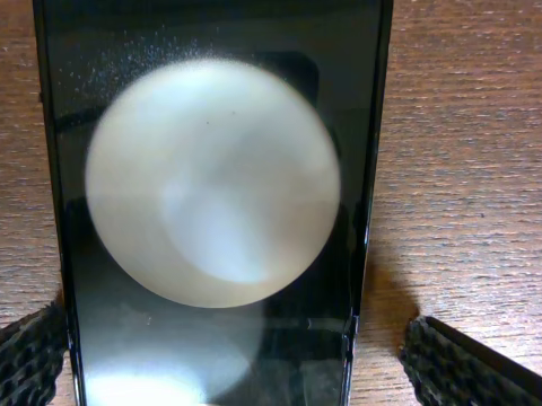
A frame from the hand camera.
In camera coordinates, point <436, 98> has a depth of 0.088 m.
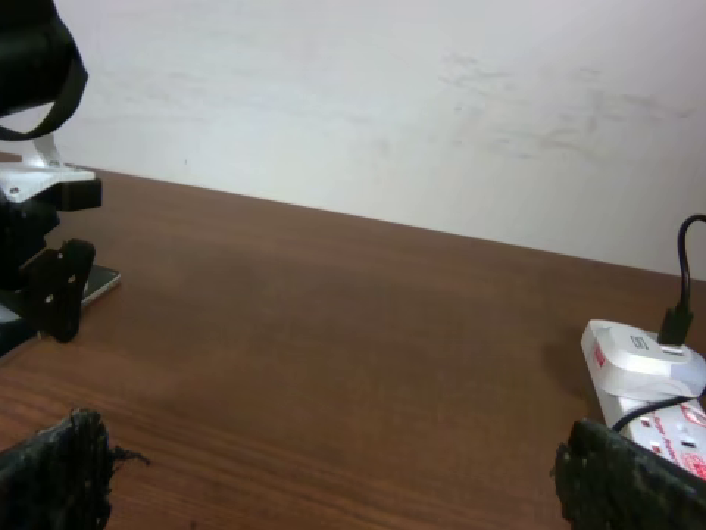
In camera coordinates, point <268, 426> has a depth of 0.311 m.
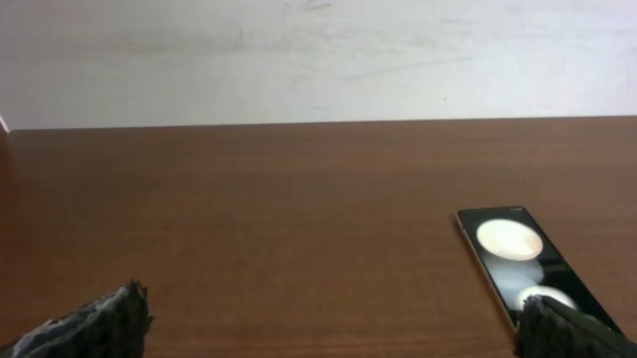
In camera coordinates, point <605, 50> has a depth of 0.539 m.
